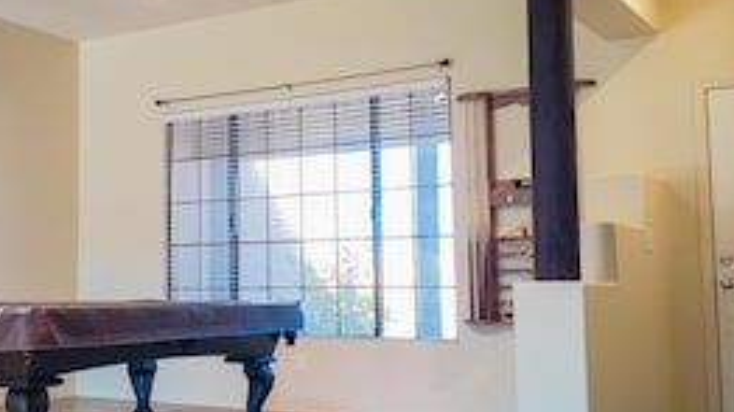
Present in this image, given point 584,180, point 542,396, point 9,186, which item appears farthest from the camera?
point 9,186

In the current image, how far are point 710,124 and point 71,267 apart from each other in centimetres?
474

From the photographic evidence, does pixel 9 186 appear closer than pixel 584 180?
No

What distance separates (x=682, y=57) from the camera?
620cm

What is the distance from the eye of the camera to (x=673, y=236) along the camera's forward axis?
243 inches

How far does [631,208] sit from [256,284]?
286 centimetres

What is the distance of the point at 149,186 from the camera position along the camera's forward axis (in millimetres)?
7802

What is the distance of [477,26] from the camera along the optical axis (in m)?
6.69

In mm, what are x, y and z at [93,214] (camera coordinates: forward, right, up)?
(7993, -2233, -70)

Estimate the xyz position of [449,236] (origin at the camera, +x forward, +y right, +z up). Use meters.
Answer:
(6.72, 0.50, -0.20)

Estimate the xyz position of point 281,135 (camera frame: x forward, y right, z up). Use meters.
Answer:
(7.36, -0.63, 0.51)

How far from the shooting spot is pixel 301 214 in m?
7.26

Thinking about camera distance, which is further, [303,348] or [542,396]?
[303,348]

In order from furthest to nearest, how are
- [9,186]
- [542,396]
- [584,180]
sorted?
[9,186] → [584,180] → [542,396]

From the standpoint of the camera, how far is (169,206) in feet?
25.3

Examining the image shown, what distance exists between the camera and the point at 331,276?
7.11m

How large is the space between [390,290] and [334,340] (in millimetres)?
531

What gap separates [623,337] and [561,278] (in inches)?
26.5

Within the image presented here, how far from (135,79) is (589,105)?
3525 millimetres

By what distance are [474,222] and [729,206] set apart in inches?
54.5

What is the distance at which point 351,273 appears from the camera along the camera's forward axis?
7.04 meters

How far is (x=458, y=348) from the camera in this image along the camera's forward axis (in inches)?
258

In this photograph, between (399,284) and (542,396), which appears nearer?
(542,396)
